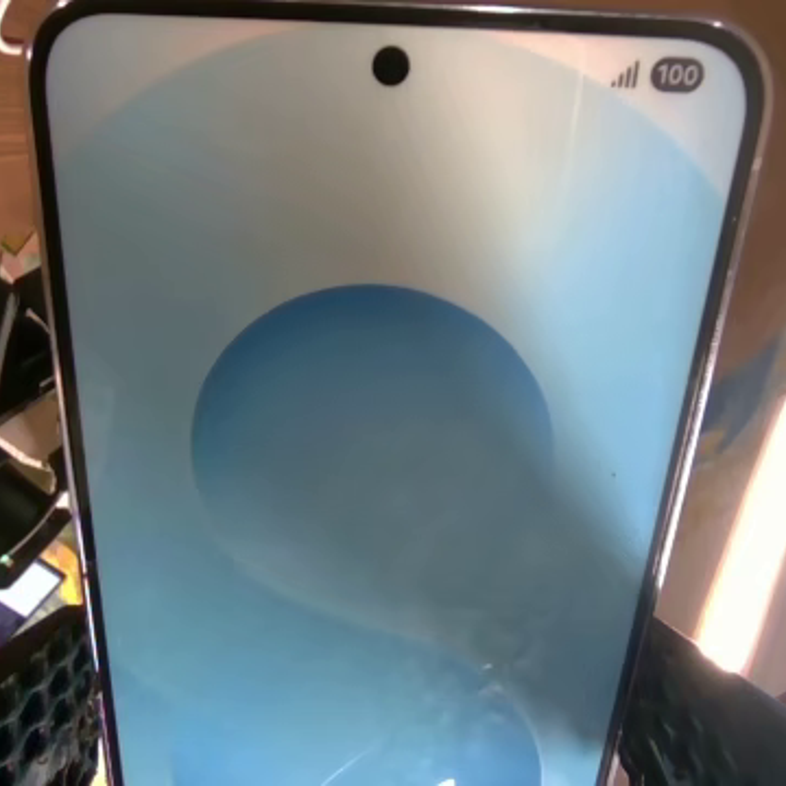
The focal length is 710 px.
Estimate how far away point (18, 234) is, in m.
0.886
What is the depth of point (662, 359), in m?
0.074
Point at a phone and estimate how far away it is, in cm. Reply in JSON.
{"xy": [396, 204], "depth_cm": 7.0}
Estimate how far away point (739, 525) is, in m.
1.638
